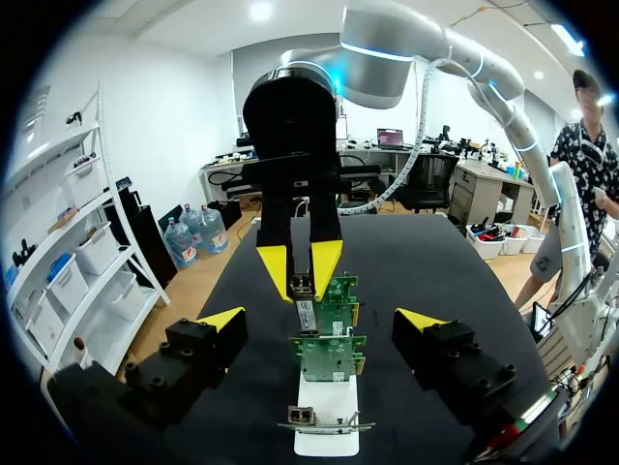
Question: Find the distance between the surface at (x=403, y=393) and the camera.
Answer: 205 millimeters

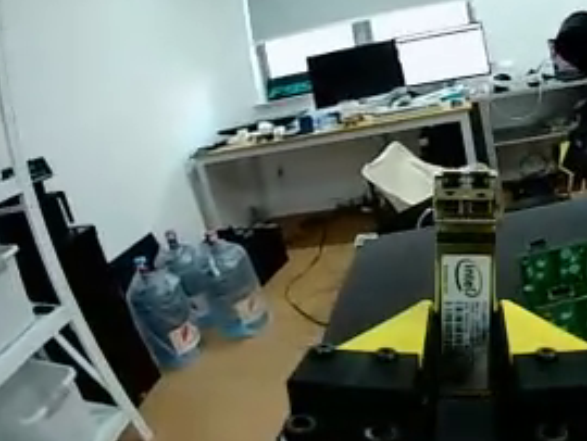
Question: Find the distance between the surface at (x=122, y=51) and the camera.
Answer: 2396 millimeters

